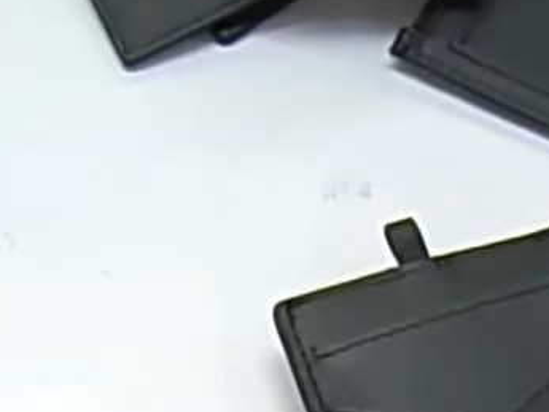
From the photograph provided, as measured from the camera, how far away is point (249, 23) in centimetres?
33.4

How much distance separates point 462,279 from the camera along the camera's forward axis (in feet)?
0.894

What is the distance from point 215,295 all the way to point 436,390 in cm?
6.4

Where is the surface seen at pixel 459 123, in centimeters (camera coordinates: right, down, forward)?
(4.8, -2.2, 31.5)

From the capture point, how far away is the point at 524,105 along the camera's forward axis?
1.037 feet

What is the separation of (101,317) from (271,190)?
54 mm

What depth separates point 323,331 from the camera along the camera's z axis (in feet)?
0.871

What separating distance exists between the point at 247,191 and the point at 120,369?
2.23 inches

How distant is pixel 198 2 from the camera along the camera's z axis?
0.331 m

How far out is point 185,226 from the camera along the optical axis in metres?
0.305

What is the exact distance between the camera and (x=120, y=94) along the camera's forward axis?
32.6 centimetres

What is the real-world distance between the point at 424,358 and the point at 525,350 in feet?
0.072

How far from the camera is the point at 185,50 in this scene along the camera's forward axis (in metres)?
0.331

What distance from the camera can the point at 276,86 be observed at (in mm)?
324

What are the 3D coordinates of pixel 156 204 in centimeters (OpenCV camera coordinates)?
(-3.0, 0.0, 30.9)

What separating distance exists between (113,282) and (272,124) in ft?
0.198

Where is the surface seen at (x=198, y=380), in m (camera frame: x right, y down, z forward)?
(-0.018, 0.041, 0.285)
